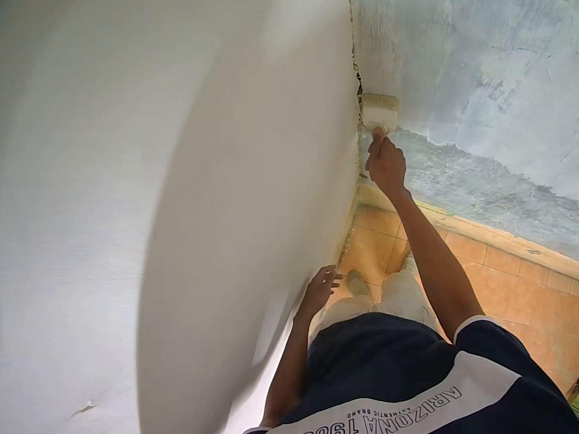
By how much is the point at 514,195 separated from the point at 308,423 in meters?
0.787

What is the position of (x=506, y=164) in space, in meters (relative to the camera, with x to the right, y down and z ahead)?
(0.509, -0.138, 0.468)

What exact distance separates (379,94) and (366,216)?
1.116 meters

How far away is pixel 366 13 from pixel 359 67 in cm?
12.9

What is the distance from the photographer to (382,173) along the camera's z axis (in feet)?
1.575

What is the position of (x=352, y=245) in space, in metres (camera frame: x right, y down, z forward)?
(0.362, 0.165, 1.500)

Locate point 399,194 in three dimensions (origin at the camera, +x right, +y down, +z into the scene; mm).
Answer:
(200, -44, 459)

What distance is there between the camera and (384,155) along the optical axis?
0.479m

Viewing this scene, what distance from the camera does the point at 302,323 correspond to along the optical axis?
56.0 cm

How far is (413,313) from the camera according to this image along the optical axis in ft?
1.911

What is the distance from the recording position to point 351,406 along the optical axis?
23.8 centimetres

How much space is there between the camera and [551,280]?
41.69 inches

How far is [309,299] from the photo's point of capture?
598mm

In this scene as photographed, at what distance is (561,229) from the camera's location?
571mm

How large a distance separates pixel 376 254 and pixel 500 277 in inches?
32.25

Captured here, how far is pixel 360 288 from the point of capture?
54.79 inches
